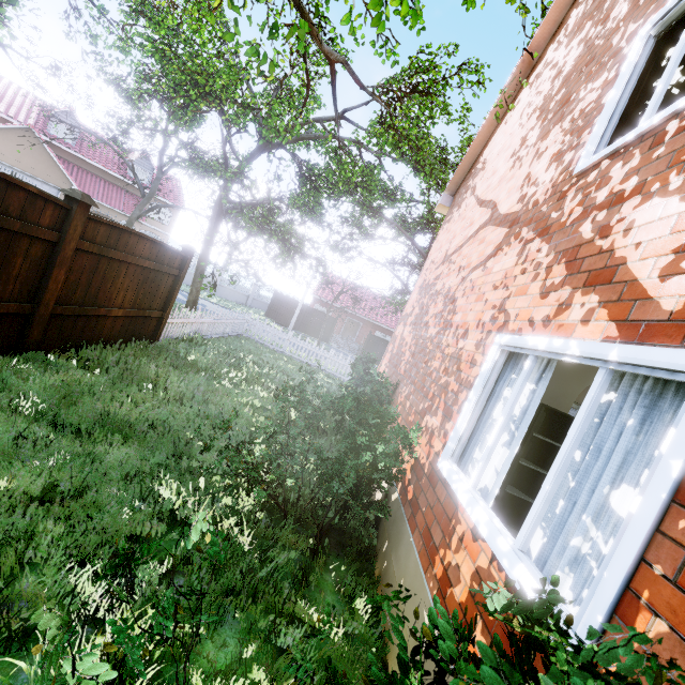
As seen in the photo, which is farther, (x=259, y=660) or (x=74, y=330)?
(x=74, y=330)

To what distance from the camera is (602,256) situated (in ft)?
7.61

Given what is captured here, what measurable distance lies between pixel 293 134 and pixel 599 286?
389 inches

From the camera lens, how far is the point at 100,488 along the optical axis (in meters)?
2.97

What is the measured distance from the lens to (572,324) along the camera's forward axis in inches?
91.4

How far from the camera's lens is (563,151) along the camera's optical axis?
12.1ft

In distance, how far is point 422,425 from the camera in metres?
4.30

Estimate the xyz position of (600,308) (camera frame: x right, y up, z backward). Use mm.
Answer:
(1599, 209, -2119)

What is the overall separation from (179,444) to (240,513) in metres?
1.35

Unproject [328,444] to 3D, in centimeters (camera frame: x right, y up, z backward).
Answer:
(-27, -194, -648)

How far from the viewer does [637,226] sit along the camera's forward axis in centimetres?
212

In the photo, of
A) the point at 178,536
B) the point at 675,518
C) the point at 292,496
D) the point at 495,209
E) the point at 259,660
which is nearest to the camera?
the point at 675,518

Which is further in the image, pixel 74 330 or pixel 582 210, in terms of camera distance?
pixel 74 330

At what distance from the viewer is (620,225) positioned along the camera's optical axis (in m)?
2.28

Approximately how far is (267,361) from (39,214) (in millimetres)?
7755

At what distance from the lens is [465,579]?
2.28 m

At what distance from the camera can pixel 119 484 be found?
10.4 ft

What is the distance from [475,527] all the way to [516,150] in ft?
18.5

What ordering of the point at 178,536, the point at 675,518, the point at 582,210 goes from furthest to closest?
the point at 178,536
the point at 582,210
the point at 675,518

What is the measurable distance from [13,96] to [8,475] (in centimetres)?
4091

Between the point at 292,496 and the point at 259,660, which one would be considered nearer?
the point at 259,660

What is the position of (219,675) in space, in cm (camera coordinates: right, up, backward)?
(-78, -213, -218)

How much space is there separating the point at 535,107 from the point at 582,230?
4142mm
